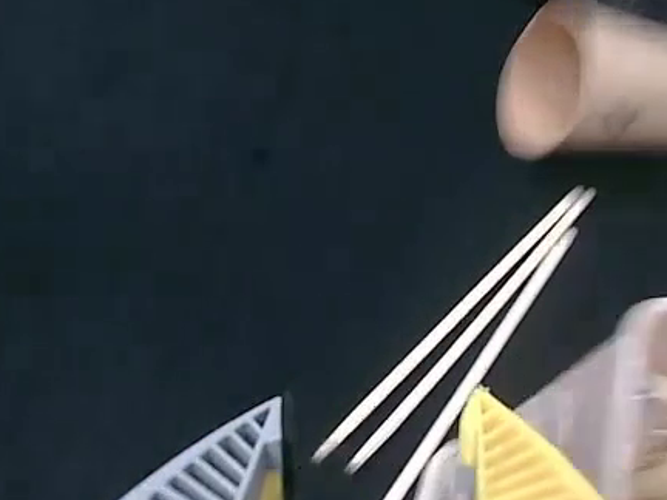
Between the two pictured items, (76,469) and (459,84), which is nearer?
(76,469)

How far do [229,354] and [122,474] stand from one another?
61 millimetres

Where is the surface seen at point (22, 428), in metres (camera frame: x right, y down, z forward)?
(-0.118, 0.068, 0.266)

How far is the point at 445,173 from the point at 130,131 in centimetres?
14.9

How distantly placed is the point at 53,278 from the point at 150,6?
0.151m

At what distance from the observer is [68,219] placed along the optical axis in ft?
1.001

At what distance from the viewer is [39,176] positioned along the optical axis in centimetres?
31.2

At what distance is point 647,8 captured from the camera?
40.4cm

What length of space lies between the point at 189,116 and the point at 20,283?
0.354 ft

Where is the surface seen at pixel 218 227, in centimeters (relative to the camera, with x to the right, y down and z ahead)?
(-5.1, -1.0, 31.3)

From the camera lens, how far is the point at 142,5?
360 millimetres

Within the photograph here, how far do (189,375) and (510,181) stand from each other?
17.9 centimetres

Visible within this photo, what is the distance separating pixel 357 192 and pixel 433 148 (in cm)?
4.6

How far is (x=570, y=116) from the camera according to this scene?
0.343 metres

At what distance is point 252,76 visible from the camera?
1.148ft

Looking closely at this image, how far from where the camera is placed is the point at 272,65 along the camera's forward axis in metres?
0.354

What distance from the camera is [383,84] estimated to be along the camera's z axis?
1.173 ft

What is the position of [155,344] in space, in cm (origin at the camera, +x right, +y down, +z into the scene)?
(-7.3, 3.9, 28.6)

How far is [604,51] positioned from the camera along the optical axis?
311 millimetres
